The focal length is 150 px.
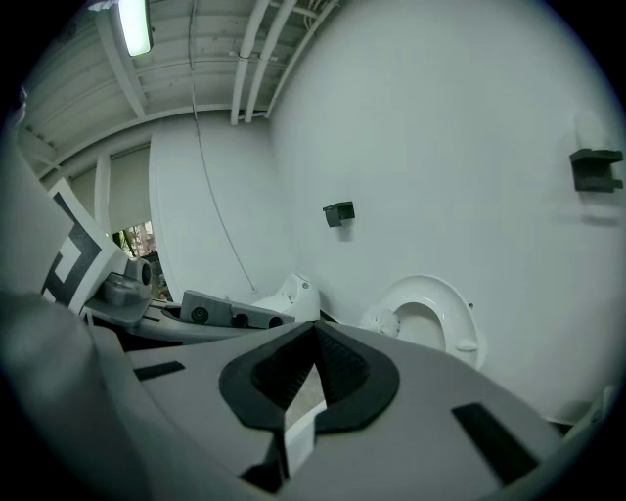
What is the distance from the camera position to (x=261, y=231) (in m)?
1.734

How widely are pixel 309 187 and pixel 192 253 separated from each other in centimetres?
148.2

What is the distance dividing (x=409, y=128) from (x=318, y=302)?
1.252 meters

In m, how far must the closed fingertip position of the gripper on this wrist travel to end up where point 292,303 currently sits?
1.047

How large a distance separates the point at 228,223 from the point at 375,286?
1.635m

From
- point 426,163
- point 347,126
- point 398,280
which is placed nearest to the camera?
point 398,280

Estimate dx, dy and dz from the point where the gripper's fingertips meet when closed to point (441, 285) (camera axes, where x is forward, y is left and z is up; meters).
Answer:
(0.161, -0.291, -0.030)

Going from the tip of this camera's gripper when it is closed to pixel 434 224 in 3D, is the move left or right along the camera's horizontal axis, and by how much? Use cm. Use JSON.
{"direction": "right", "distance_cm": 48.2}

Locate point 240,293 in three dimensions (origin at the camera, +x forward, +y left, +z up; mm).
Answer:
(1637, 911, -545)

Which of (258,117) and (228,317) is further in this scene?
(258,117)

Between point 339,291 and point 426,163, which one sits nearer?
point 426,163

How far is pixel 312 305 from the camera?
1120 mm

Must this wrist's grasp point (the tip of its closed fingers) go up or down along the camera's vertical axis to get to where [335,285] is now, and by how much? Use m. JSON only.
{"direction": "down", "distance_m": 0.259}

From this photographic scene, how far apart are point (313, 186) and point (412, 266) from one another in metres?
0.918

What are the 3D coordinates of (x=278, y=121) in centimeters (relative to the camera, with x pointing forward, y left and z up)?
(139.4, 43.4, 148.6)

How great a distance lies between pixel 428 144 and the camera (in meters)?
0.412

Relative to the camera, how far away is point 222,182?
1.503m

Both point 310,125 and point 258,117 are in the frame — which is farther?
point 258,117

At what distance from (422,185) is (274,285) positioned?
1.785 m

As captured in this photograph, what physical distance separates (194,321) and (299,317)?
1.089 metres

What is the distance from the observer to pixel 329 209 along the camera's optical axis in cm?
89.8

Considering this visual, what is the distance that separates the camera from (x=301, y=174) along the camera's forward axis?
1.249m

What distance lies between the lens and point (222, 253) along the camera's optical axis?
1546 mm

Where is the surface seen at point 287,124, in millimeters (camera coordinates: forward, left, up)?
(1245, 290, 1272)

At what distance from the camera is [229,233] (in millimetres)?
1573

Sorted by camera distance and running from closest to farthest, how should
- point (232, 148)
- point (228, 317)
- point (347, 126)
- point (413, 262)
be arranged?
point (228, 317)
point (413, 262)
point (347, 126)
point (232, 148)

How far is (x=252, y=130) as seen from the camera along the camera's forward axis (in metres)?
1.595
